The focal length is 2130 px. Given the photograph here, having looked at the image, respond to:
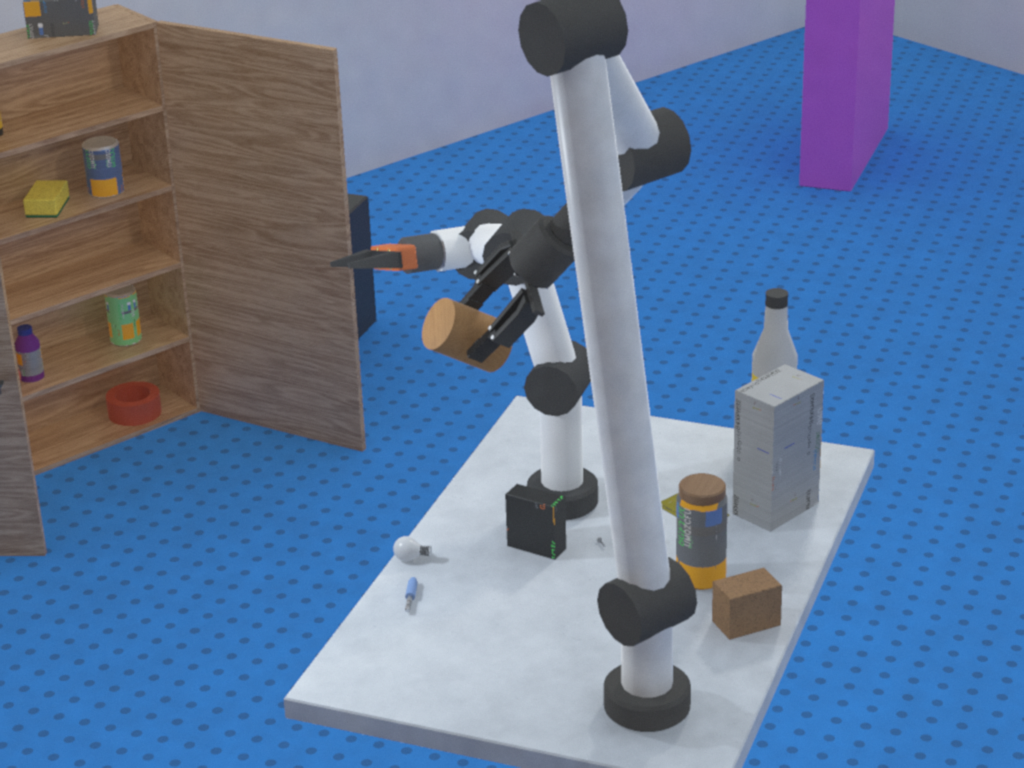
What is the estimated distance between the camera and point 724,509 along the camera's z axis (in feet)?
8.379

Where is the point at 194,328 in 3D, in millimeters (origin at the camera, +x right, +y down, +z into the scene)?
(-677, -118, 4532)

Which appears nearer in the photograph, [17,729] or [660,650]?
[660,650]

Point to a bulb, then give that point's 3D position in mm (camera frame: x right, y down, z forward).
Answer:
(410, 549), at (-127, 207, 2658)

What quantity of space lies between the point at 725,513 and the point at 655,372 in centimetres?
218.0

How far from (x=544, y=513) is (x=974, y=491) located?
182.6cm

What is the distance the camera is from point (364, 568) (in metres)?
4.061

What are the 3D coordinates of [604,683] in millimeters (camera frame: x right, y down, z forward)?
(104, 336, 2382)

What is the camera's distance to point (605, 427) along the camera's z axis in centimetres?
223.4

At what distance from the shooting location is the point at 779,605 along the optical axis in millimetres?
2511

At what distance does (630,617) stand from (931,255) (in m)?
3.129

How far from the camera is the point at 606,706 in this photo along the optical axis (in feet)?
7.785

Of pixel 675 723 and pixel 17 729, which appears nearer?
pixel 675 723

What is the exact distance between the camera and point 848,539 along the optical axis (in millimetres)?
4099

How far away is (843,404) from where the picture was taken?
15.007ft

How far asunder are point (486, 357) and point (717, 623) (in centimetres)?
43.0

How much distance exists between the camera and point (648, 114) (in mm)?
2229

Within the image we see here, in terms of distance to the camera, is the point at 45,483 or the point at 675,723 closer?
the point at 675,723
